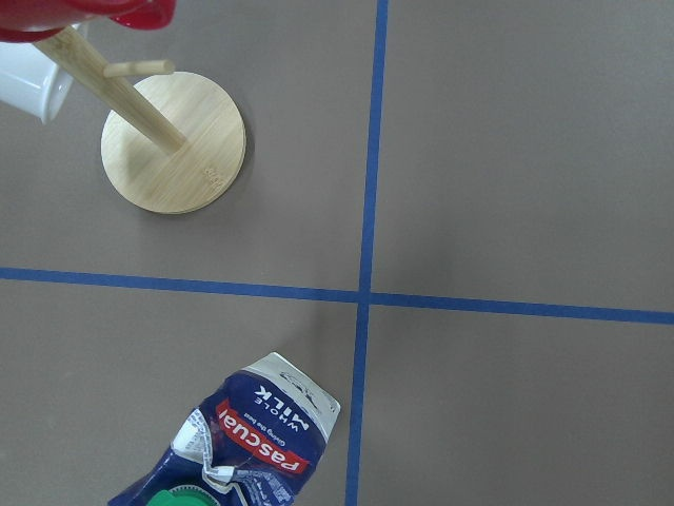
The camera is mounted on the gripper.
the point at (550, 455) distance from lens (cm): 39.2
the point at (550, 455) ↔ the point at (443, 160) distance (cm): 25.7
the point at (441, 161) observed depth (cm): 42.2
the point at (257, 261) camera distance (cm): 42.2
